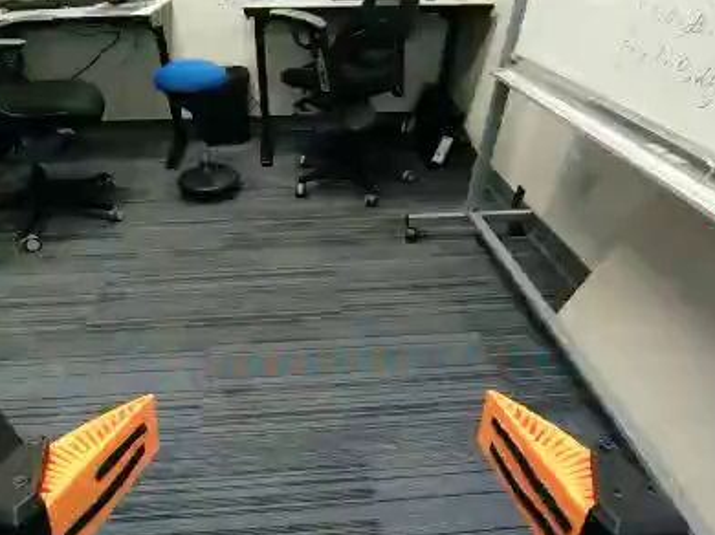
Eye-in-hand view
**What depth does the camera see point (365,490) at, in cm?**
Depth: 101.3 cm.

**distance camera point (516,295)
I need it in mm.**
It's roughly 1668 mm from the lens.

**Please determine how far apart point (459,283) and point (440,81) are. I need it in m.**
About 1.664 m apart.

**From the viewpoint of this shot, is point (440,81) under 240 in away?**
yes

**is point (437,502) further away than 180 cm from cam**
no

